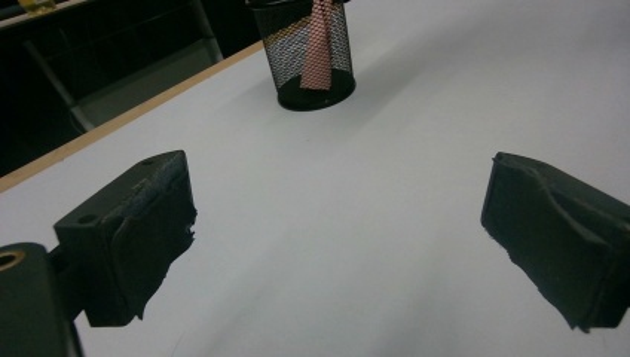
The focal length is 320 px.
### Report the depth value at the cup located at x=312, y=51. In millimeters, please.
Approximately 282 mm.

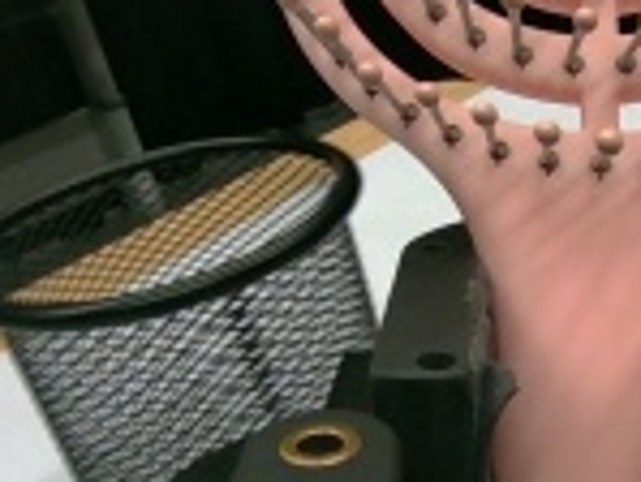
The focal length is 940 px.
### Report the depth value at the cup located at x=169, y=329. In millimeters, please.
Approximately 191 mm.

